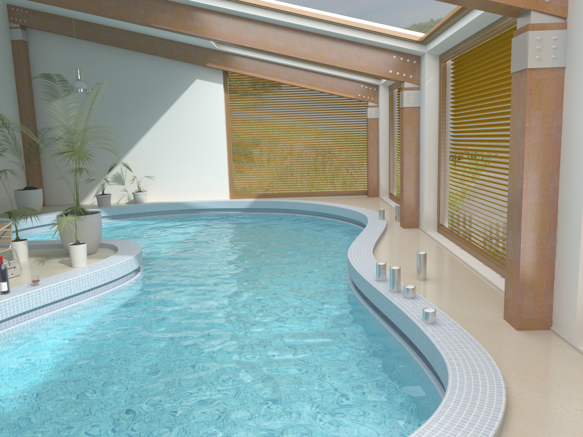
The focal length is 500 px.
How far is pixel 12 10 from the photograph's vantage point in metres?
13.7

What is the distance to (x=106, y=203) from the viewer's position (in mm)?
13709

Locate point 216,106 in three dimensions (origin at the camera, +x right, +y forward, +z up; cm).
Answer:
(-213, 1426, 318)

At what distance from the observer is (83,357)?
4736 millimetres

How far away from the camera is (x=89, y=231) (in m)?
7.80

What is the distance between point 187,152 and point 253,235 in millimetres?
5101

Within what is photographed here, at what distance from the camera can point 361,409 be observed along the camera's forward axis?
3663 mm

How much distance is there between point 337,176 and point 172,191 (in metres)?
8.72

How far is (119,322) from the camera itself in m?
5.61

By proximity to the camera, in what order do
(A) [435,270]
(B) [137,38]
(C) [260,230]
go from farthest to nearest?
(B) [137,38] → (C) [260,230] → (A) [435,270]

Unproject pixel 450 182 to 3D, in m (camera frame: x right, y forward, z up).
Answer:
(5.67, 18.06, 1.27)

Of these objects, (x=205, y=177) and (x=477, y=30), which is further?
(x=205, y=177)

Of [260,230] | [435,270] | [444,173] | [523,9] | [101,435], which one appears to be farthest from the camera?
[260,230]

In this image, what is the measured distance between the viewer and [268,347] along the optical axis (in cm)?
481

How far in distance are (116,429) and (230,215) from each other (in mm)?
9966

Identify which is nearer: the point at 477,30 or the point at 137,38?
the point at 477,30

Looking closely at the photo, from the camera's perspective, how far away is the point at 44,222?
12.0 m

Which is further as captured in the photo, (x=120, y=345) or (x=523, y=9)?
(x=120, y=345)

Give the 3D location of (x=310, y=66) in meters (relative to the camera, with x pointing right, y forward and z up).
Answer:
(0.51, 13.41, 4.05)

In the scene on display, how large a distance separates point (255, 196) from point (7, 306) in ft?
31.7

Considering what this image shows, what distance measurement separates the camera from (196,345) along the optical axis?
16.2ft

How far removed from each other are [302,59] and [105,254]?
4.73 m

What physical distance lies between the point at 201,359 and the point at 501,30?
4971mm
